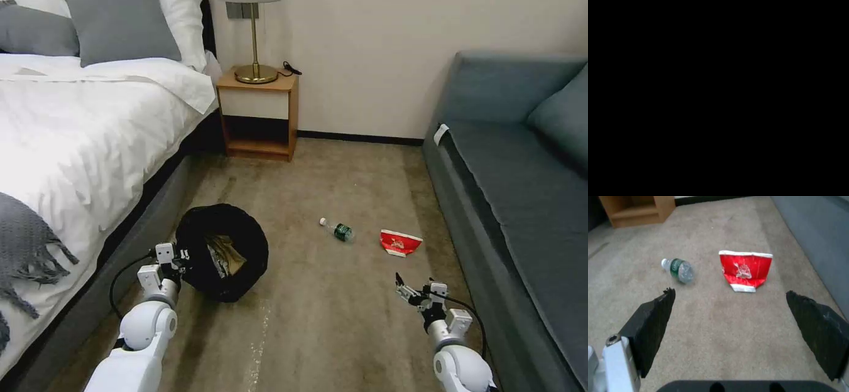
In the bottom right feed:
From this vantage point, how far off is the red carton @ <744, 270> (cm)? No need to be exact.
42 cm.
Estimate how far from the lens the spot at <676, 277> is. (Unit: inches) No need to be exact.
19 in.
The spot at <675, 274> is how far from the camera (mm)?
468 mm.
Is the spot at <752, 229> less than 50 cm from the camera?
No.
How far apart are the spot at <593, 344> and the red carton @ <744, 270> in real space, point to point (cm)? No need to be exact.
47 cm.
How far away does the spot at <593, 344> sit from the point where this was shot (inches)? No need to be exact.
15 in.
